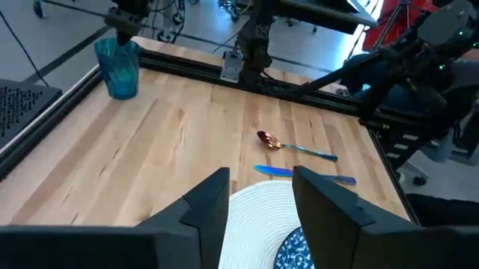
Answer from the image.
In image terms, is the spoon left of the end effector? no
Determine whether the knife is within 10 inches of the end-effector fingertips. no
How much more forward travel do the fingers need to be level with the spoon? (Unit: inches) Looking down the gripper's axis, the fingertips are behind the spoon by 16 inches.
